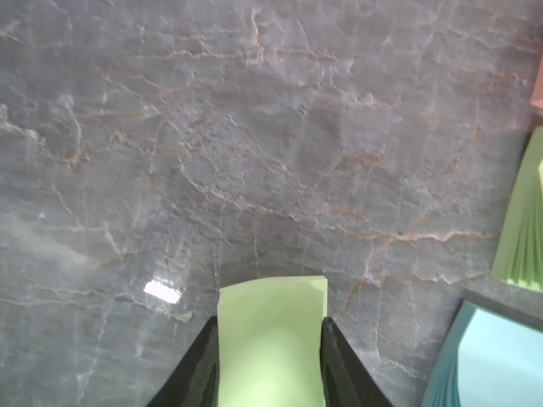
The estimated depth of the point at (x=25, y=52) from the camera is 8.8 cm.
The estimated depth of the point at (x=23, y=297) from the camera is 9.4 cm.
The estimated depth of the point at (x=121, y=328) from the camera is 10.0 cm.
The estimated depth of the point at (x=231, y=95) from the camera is 9.8 cm.
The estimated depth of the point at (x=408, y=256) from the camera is 11.4 cm.
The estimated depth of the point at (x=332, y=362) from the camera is 6.8 cm.
